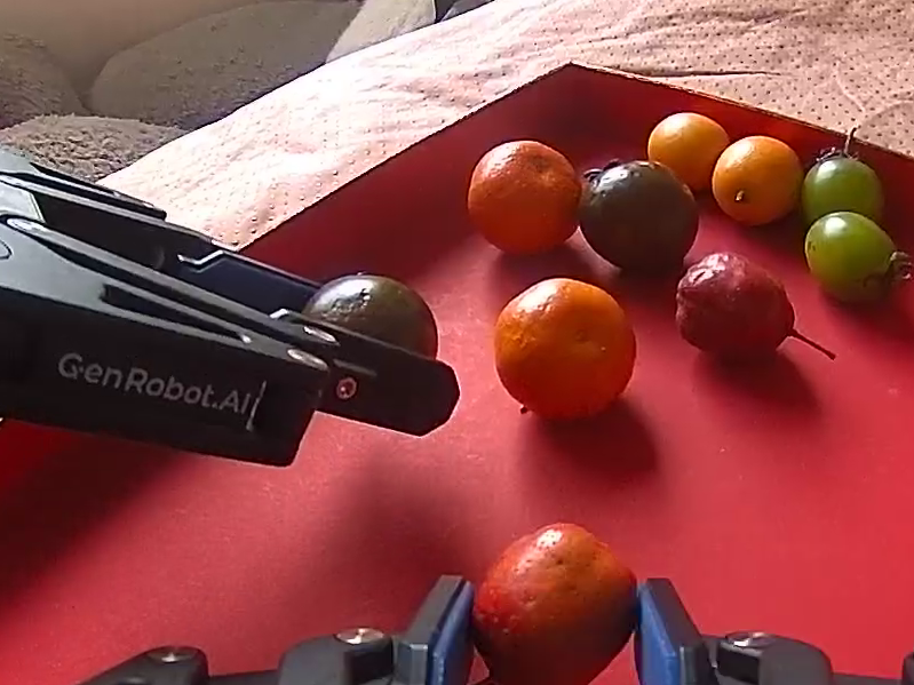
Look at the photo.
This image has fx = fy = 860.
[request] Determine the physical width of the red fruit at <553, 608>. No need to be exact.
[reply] The real-world width of the red fruit at <553, 608> is close to 0.03 m.
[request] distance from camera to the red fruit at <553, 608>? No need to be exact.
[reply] Seen from the camera, the red fruit at <553, 608> lies at a depth of 0.13 m.
